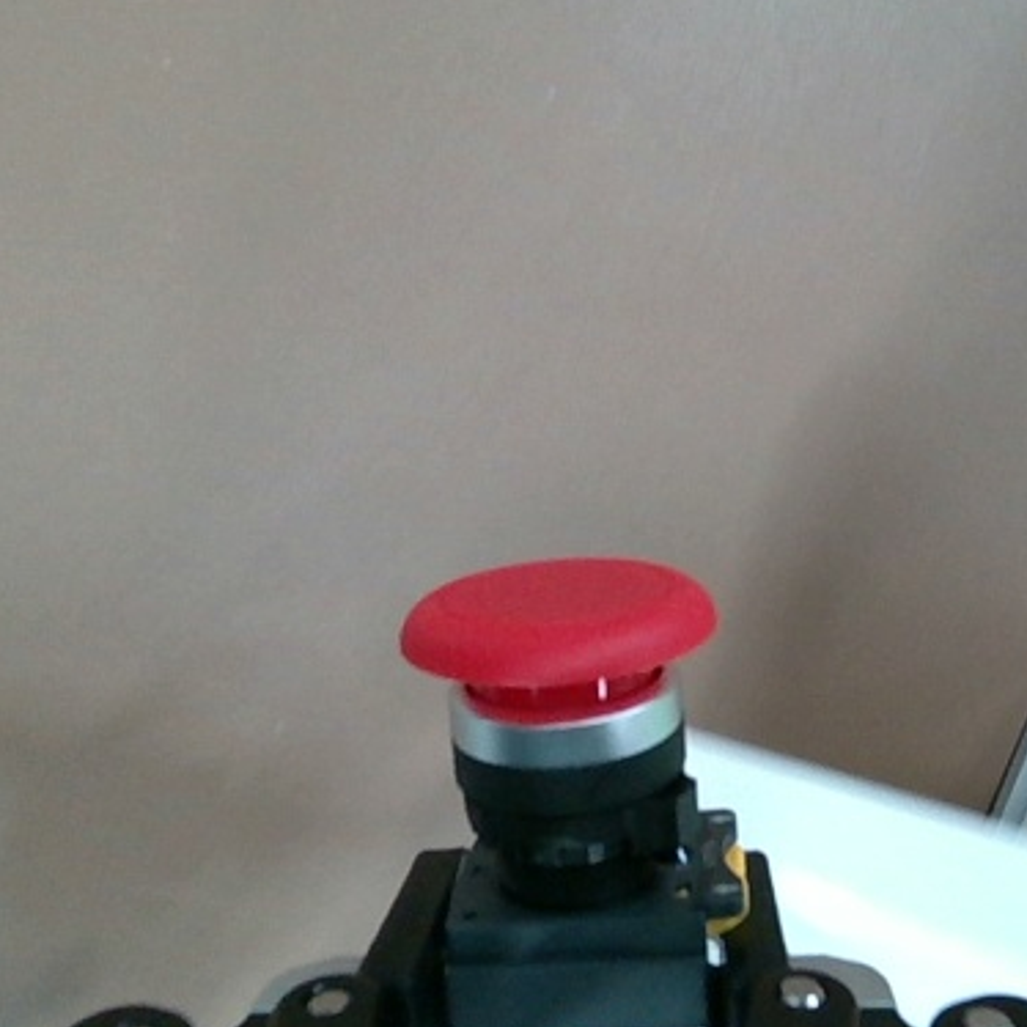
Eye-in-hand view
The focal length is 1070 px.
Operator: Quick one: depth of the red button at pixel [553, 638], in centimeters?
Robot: Roughly 12.6 cm
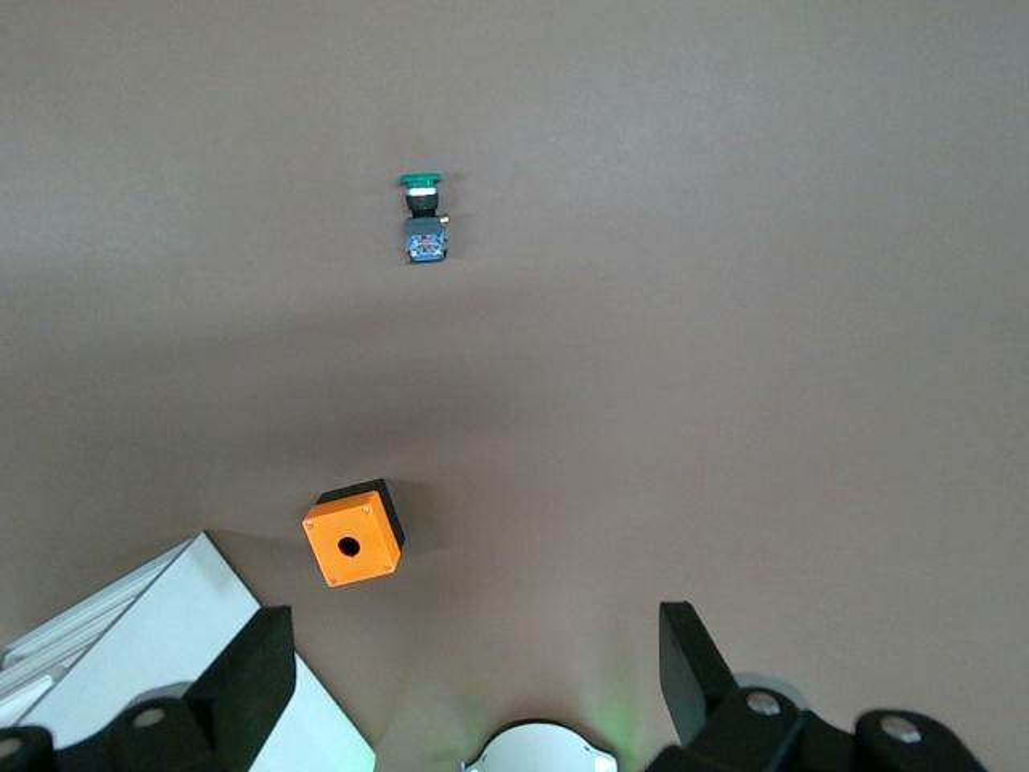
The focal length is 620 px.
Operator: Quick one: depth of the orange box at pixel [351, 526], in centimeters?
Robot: Roughly 61.1 cm
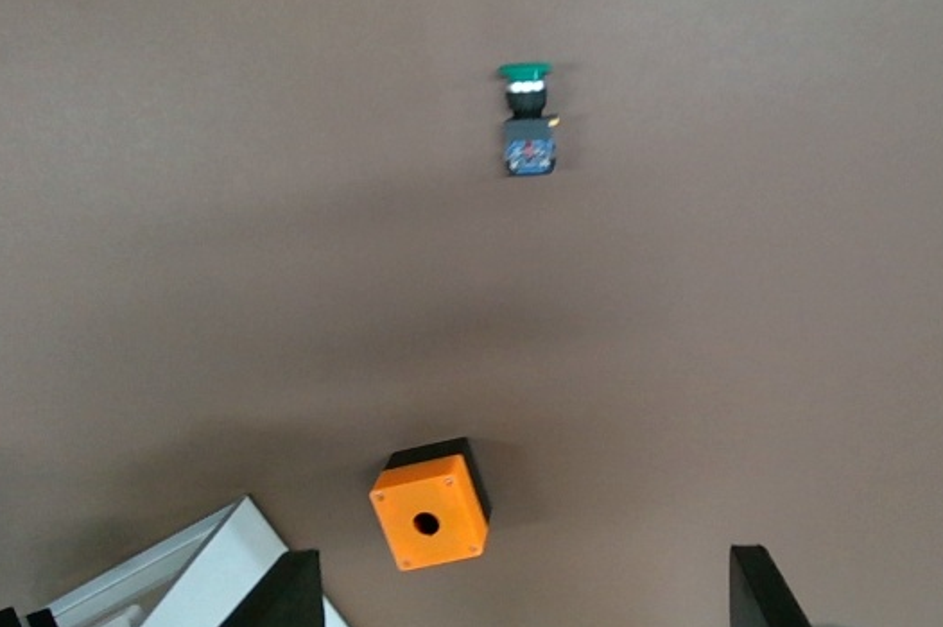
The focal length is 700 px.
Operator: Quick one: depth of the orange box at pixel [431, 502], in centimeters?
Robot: Roughly 55.2 cm
